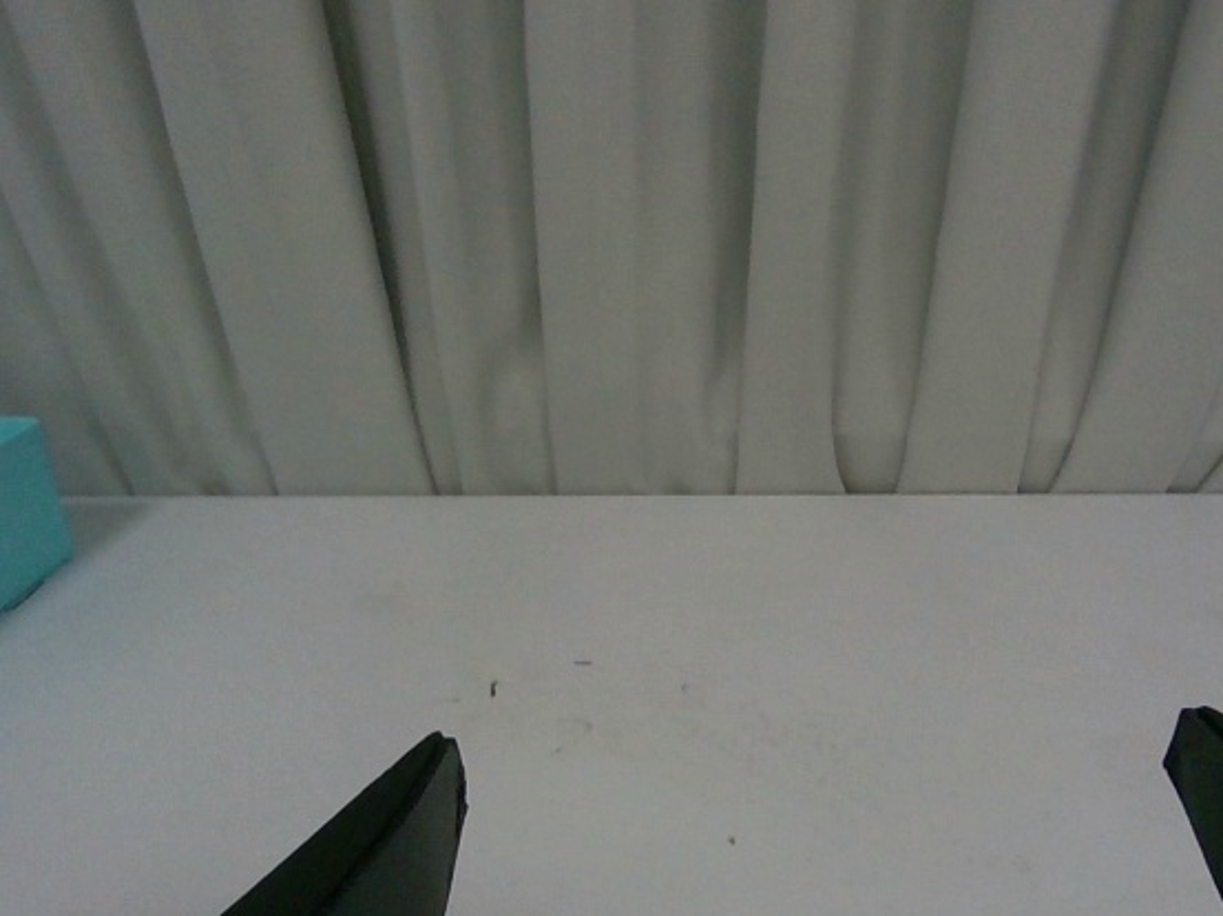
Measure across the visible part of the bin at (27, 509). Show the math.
Physical size ≈ 11.1 cm
Edges: (36, 421), (36, 587)
Size in the image = 587 - 421 = 166 px
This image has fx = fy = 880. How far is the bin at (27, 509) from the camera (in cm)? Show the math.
Distance from the camera = focal length · physical size / size in the image = 880 · 11.1 / 166 = 58.8 cm
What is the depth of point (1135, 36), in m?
0.501
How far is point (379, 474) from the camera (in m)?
0.656
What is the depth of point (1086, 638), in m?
0.545
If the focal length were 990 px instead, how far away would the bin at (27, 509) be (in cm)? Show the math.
Distance from the camera = focal length · physical size / size in the image = 990 · 11.1 / 166 = 66.2 cm
